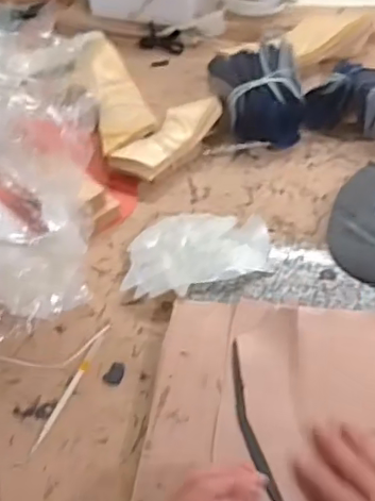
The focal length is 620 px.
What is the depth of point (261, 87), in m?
0.724
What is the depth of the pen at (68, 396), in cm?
55.9
